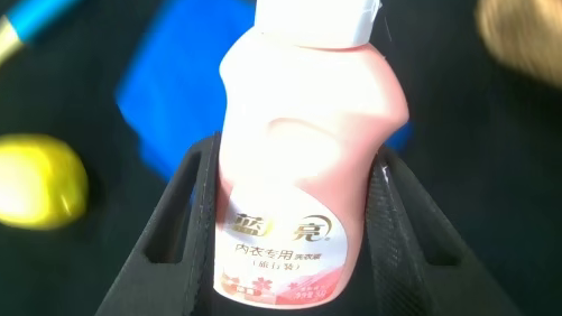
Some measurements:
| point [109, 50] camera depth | 26.8 centimetres |
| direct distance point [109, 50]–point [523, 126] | 28.0 centimetres |
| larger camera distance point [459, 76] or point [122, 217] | point [122, 217] |
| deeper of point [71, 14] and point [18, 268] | point [18, 268] |
